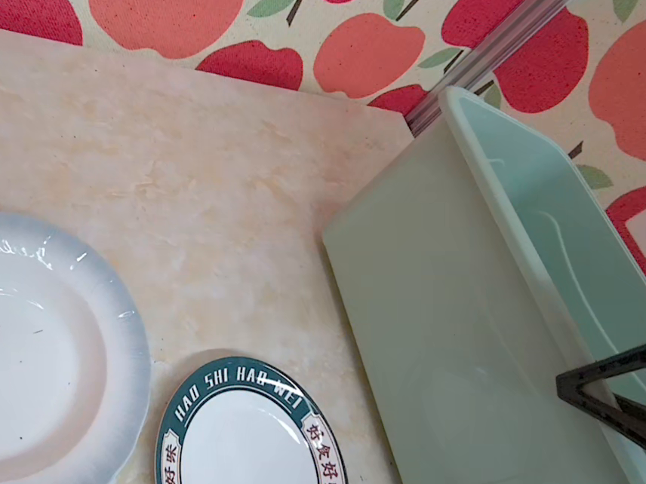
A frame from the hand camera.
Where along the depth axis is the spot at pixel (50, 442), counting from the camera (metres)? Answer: The camera is 0.308 metres from the spot at pixel (50, 442).
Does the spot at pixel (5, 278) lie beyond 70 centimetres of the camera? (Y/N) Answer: N.
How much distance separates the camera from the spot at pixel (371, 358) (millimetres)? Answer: The spot at pixel (371, 358) sits about 529 millimetres away.
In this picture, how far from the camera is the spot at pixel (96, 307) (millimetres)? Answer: 358 millimetres.
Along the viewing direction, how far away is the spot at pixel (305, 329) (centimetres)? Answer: Estimated at 53.7 centimetres.
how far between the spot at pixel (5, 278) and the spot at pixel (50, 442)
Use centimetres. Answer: Somewhere around 12.0 centimetres.
